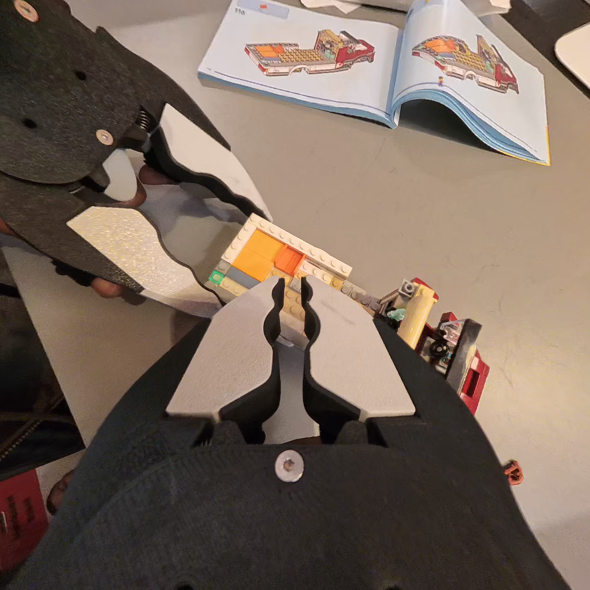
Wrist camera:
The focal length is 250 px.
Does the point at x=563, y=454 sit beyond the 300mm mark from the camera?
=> nope
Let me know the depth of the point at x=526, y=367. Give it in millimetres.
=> ~193mm
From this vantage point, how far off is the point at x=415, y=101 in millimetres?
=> ~254mm
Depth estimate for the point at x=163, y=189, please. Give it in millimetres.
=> ~206mm
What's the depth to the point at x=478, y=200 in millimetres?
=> ~228mm
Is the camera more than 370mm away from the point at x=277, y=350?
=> nope
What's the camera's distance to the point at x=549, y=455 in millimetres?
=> ~178mm
